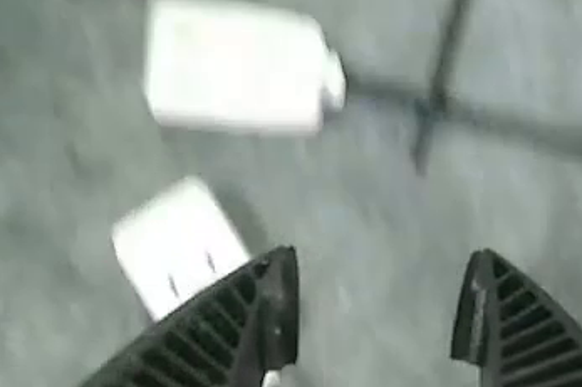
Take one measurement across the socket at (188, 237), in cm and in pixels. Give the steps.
Physical span ≈ 3.1 cm
Opposite edges: (126, 277), (225, 215)
Span in the image = √((225 − 126)² + (277 − 215)²) = 117 px
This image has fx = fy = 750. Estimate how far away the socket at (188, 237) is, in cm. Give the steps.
Depth = focal length × physical span / span in the image = 750 × 3.1 / 117 = 19.9 cm
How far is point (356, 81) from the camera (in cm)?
24.1
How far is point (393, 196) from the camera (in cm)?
24.3
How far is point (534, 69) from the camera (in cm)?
25.4
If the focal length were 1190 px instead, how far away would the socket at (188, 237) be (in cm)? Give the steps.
Depth = focal length × physical span / span in the image = 1190 × 3.1 / 117 = 31.5 cm
